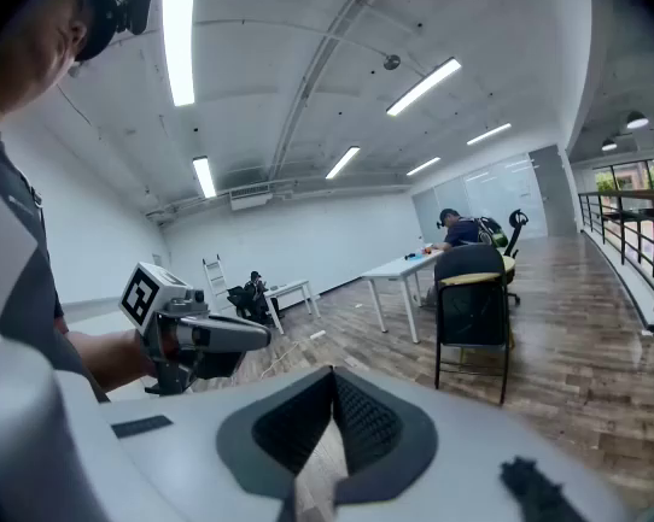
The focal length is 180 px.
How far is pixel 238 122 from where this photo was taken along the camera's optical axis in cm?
235.2

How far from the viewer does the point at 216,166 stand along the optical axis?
3.148m

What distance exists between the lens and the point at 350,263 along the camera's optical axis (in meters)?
5.438

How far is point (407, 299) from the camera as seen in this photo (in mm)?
1533

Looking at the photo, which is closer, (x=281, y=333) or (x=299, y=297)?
(x=281, y=333)

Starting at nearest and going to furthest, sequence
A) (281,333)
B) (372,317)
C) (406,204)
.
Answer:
1. (372,317)
2. (281,333)
3. (406,204)

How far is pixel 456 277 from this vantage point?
98.7cm

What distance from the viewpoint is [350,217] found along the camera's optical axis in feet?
18.473

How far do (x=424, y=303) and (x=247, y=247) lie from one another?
4.077 metres

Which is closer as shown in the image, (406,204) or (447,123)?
(447,123)

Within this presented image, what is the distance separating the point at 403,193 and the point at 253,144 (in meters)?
5.754

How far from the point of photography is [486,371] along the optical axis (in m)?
0.857

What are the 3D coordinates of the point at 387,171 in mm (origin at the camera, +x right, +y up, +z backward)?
(2041, 3089, -5740)

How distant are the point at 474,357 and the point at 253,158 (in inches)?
180.87

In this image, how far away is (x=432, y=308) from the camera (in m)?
2.158

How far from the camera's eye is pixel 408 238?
21.223 feet

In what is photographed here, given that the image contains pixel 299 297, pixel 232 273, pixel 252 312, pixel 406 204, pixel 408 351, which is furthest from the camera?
pixel 406 204

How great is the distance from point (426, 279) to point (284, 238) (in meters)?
3.608

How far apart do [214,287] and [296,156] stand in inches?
146.63

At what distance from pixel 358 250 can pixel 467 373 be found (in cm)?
479.4

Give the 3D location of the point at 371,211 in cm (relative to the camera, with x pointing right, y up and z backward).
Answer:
(147.5, 169.0, -596.4)

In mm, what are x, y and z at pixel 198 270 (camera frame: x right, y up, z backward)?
(-3099, -181, -3894)

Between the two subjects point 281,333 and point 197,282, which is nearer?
point 281,333
